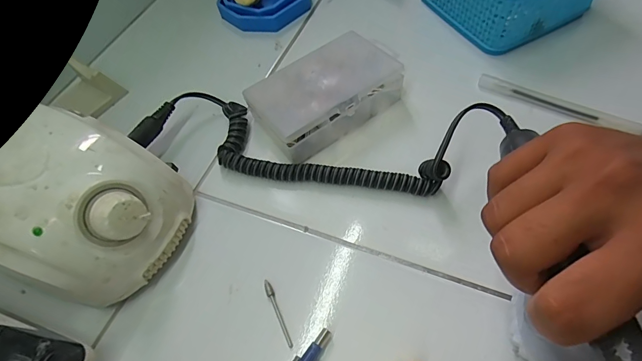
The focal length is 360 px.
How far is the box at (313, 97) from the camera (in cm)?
30.6
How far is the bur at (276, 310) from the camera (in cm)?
23.5
